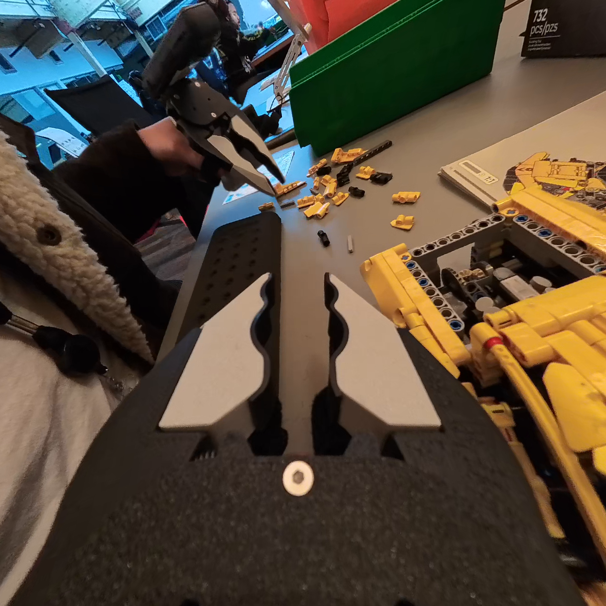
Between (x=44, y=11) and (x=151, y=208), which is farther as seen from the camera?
(x=44, y=11)

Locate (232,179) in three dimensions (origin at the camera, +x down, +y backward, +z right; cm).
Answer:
(-16.9, -34.7, -9.7)

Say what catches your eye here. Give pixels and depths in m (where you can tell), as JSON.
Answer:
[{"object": "part-built yellow lego model", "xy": [491, 311]}, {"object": "green box", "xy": [393, 72], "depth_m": 0.345}, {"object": "instruction booklet", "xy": [475, 174], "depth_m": 0.237}]

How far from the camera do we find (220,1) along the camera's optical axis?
2.283 meters

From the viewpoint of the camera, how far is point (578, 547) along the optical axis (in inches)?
2.87

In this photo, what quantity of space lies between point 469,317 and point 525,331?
53 millimetres

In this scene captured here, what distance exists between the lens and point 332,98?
1.193 feet

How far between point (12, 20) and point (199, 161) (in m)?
7.644

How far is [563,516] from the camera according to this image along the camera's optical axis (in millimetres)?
79

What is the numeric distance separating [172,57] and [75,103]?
2.788 feet

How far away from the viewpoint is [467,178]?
0.777 feet

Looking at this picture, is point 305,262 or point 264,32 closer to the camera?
point 305,262

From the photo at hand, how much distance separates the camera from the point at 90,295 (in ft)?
0.708

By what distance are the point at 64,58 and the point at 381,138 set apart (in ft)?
25.758

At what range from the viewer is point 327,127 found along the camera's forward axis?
39.4 cm

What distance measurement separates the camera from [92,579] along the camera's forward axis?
0.038 meters

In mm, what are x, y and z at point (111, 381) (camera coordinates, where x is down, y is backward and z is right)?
(72, -231, -174)

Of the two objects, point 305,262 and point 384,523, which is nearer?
point 384,523
